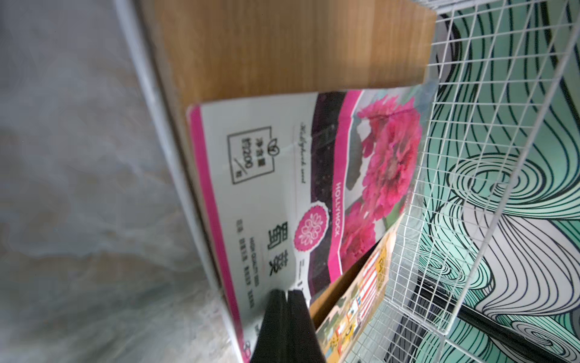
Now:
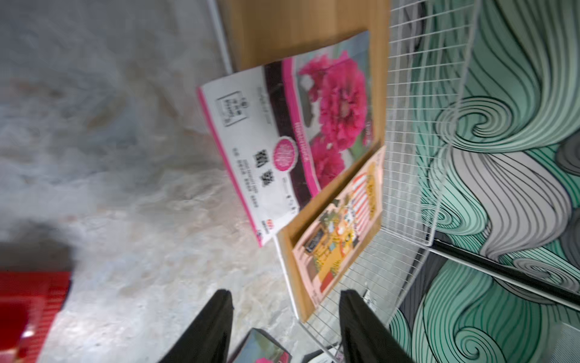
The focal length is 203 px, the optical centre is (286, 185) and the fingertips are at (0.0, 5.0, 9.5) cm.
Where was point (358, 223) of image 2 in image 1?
[362, 308]
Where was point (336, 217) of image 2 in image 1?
[338, 319]
